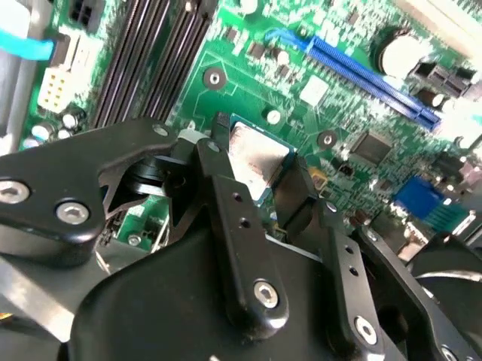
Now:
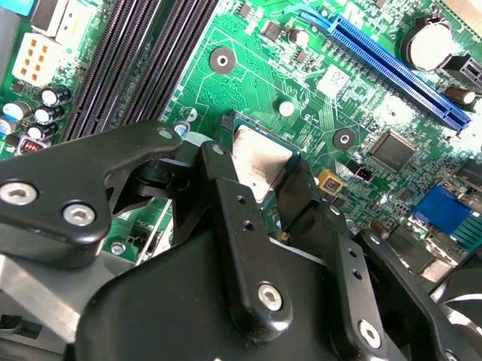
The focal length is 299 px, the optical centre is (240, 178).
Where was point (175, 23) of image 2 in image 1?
[172, 48]
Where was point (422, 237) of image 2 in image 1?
[402, 221]
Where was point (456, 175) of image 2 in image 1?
[431, 166]
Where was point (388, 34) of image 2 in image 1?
[363, 46]
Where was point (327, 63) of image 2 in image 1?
[308, 75]
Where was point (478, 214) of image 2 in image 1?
[450, 201]
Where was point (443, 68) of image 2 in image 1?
[414, 73]
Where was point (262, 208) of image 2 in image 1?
[259, 205]
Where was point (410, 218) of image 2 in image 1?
[391, 205]
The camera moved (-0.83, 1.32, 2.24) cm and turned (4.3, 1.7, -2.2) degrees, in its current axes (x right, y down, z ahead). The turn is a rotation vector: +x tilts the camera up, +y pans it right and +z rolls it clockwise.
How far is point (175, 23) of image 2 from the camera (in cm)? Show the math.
Match in image 1: (172, 48)
Lens distortion: small
With the camera's turn undone = (172, 48) rotated by (-4.3, -1.7, 2.2) degrees = (169, 71)
Parallax in y = 71 - 23 = 48 px
Pixels from centre = 71 - 178 = -107 px
Depth = (focal length * move down - pixels from centre * move ahead) / parallax = (299 * 1.32 - (-107) * 2.24) / 48 = (394.68 - (-239.68)) / 48 = 634.36 / 48 = 13.2 cm
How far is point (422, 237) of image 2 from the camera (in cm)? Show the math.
Match in image 1: (402, 221)
Lens distortion: small
With the camera's turn undone = (402, 221) rotated by (-4.3, -1.7, 2.2) degrees = (391, 249)
Parallax in x = 391 - 422 = -31 px
Pixels from centre = 391 - 240 = 151 px
Depth = (focal length * move right - pixels from centre * move ahead) / parallax = (299 * (-0.83) - 151 * 2.24) / (-31) = (-248.17 - 338.24) / (-31) = -586.41 / (-31) = 18.9 cm
